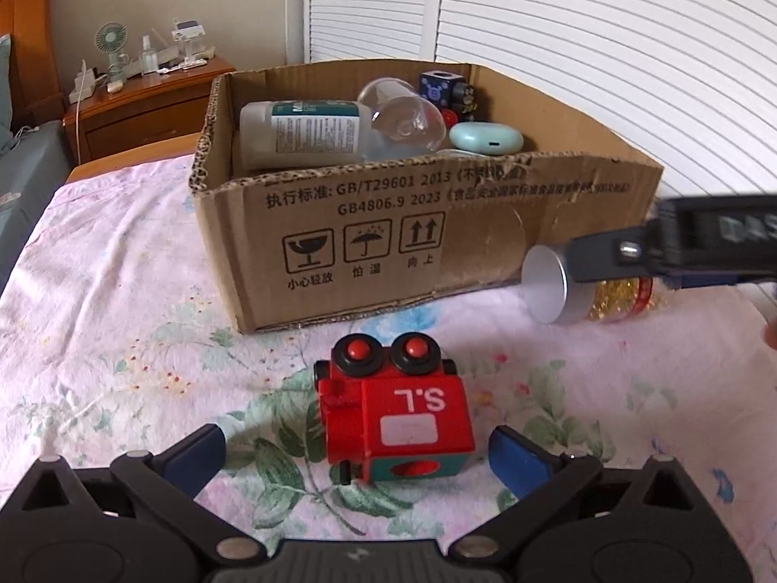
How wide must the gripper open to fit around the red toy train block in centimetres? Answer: 5 cm.
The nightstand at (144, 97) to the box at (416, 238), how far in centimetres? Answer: 100 cm.
